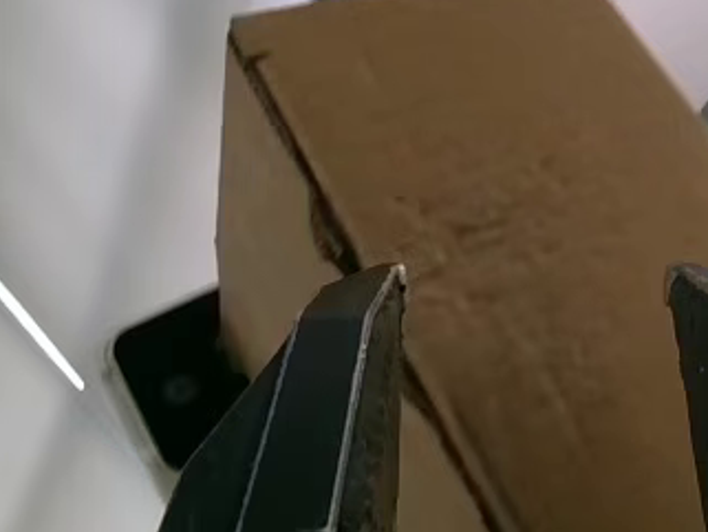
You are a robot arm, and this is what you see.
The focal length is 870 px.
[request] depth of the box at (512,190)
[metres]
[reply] 0.129 m
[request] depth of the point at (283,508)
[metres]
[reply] 0.064 m
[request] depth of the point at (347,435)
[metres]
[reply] 0.069 m
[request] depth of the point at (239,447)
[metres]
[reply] 0.071 m
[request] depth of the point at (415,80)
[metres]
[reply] 0.134 m
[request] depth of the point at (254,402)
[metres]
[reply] 0.074 m
